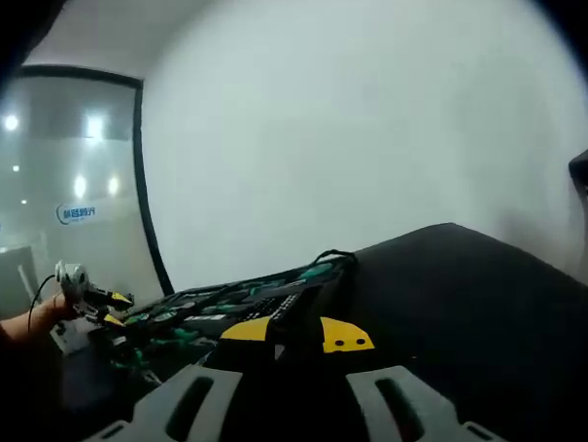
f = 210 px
Quick one: how much further out is the spot at [142, 253] than the spot at [346, 250]? Measure in inches. Digits only. 12.8
Quick one: how much further out is the spot at [239, 261] than the spot at [321, 172]? Measure in inches. Digits only. 6.1
What's the depth of the spot at [358, 57] in this frame? Measure in inches. Digits only. 18.2
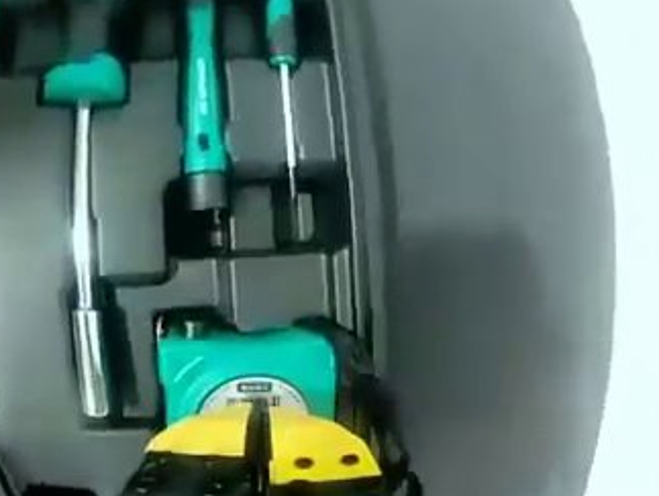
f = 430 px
Quick one: how much further out is the spot at [474, 390] than the spot at [200, 33]? Measure in inches. Digits only. 2.2
Quick one: how much further out is the spot at [523, 158] than the spot at [168, 76]? Measure in inches. Digits only. 2.7
What's the depth of the spot at [307, 425] in this frame? Measure in inches. Digits only. 3.9
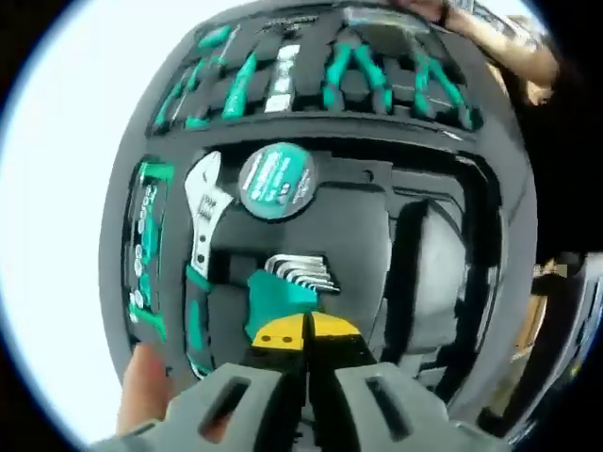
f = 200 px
Quick one: how much further out is the spot at [135, 251] than the spot at [223, 284]? Measure in inches. Digits only. 0.9
What's the depth of the spot at [160, 296] in this frame? Measure in inches. Digits only. 5.5
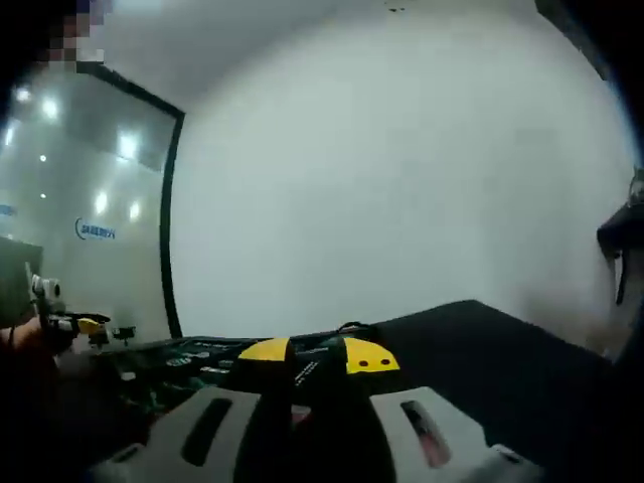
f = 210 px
Quick one: how much further out is the spot at [198, 208] than the spot at [405, 196]? Measure in inches. Digits only. 12.3
What's the depth of the spot at [181, 232] in this frame? Measure in inches. Digits only. 35.7
